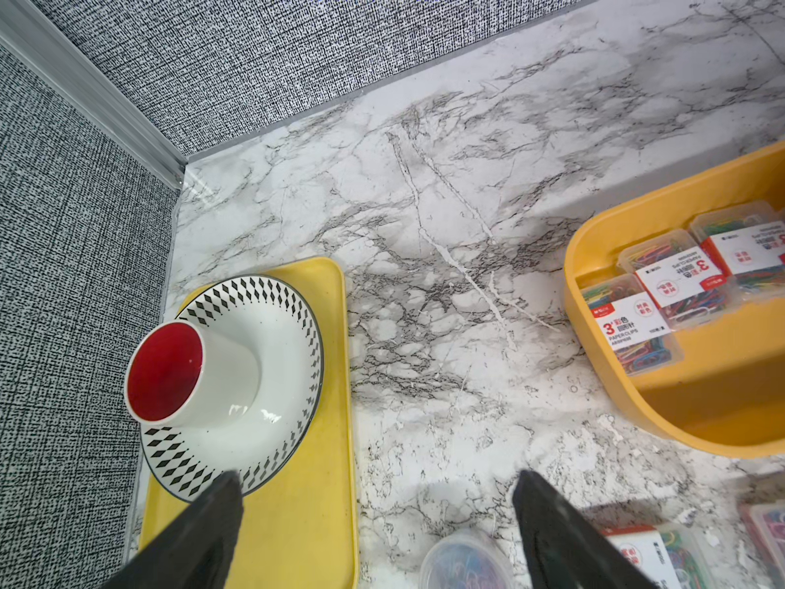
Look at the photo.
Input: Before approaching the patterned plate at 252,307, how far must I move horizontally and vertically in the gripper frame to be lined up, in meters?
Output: 0.129 meters left, then 0.080 meters down
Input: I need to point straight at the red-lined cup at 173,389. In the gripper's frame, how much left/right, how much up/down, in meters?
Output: 0.185 meters left, then 0.120 meters down
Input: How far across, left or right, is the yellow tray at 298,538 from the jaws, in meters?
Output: 0.063 meters left
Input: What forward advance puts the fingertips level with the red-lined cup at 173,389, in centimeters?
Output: Approximately 17.6 centimeters
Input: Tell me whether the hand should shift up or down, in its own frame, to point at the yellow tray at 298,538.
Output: Down
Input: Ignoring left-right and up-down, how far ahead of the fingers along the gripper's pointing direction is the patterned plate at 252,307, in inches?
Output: Approximately 9.9 inches
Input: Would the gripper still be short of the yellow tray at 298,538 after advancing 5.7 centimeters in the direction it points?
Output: Yes
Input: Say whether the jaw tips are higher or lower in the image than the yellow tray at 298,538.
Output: Higher
